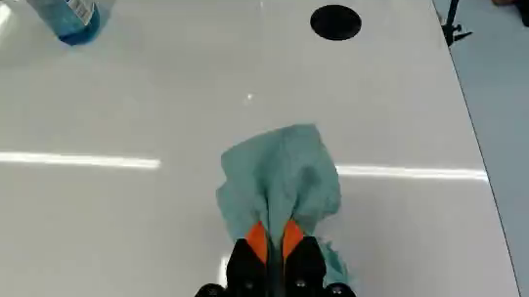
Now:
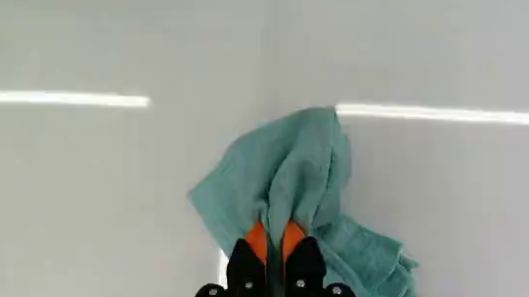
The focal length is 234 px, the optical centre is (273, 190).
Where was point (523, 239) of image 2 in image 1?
[449, 208]
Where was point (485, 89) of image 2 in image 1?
[406, 115]
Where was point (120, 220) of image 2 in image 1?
[164, 192]
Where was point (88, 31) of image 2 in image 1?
[158, 83]
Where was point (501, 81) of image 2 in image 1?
[416, 111]
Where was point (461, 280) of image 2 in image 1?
[407, 236]
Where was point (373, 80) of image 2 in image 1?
[333, 111]
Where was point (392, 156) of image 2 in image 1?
[349, 154]
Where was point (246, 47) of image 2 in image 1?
[254, 93]
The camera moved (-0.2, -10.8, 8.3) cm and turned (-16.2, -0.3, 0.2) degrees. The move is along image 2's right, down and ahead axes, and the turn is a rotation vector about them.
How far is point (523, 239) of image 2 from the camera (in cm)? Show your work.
Match in image 1: (449, 208)
Lens distortion: too large to triangulate
Depth: about 20.9 cm
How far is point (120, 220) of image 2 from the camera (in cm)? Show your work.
Match in image 1: (164, 192)
Lens distortion: small
With the camera's turn undone = (164, 192) rotated by (16.2, 0.3, -0.2) degrees = (161, 125)
Disparity in y = 125 - 220 = -95 px
Pixels from centre = 125 - 190 = -65 px
Depth = (focal length * move down - pixels from centre * move ahead) / disparity = (234 * (-10.8) - (-65) * 8.3) / (-95) = (-2527.2 - (-539.5)) / (-95) = -1987.7 / (-95) = 20.9 cm
